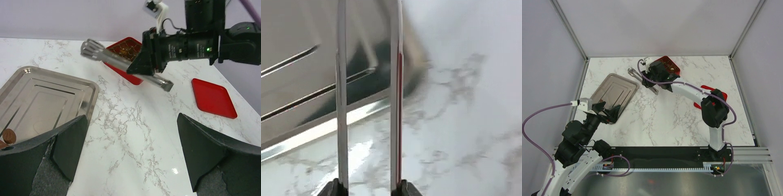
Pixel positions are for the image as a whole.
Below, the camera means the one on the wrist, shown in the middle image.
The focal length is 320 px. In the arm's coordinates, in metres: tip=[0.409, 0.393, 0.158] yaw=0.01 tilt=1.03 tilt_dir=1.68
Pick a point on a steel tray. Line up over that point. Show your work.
Steel tray: pixel (262, 30)
Spot straight below the gripper: (396, 191)
Error right in the image ≈ -0.134 m
Error up in the image ≈ 0.164 m
Image right, in the arm's axes = (cos(yaw), sin(yaw)) = (cos(0.01), sin(0.01)) = (1.000, 0.010)
Image up, in the arm's axes = (-sin(yaw), cos(yaw)) = (-0.010, 1.000)
Move = error right · image right + error up · image up = -0.134 · (1.000, 0.010) + 0.164 · (-0.010, 1.000) = (-0.136, 0.163) m
Goal = tip + move = (0.409, 0.393) + (-0.136, 0.163) = (0.273, 0.556) m
Length of the move = √((-0.136)² + 0.163²) = 0.212 m
Lined up to begin with (within 0.02 m)? 0.212 ≥ 0.02, so no
